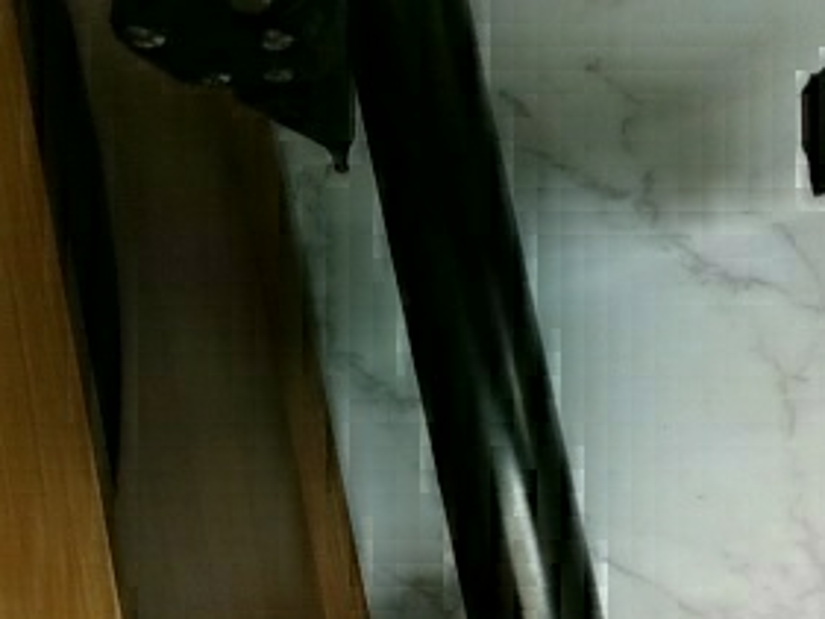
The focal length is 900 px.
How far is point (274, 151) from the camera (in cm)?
23.1
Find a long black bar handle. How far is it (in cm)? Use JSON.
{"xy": [503, 470], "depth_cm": 14.4}
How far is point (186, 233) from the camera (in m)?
0.165
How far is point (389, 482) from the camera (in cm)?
22.9
